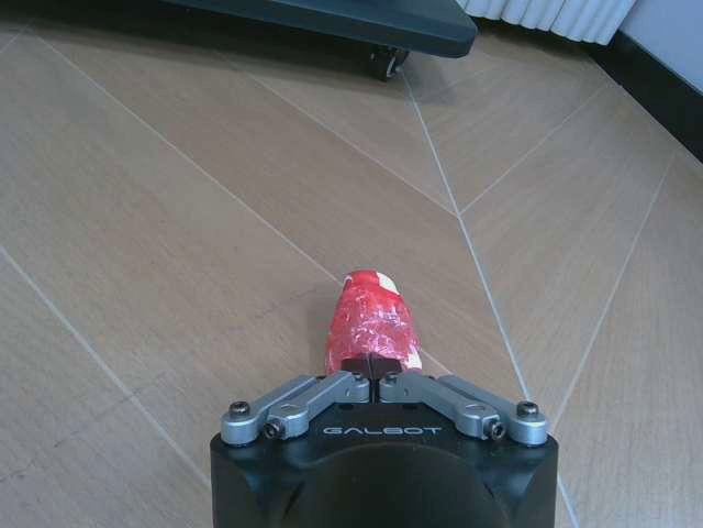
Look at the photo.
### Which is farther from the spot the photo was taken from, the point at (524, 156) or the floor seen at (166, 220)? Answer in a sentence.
Between the point at (524, 156) and the floor seen at (166, 220), the more distant from the lens is the point at (524, 156).

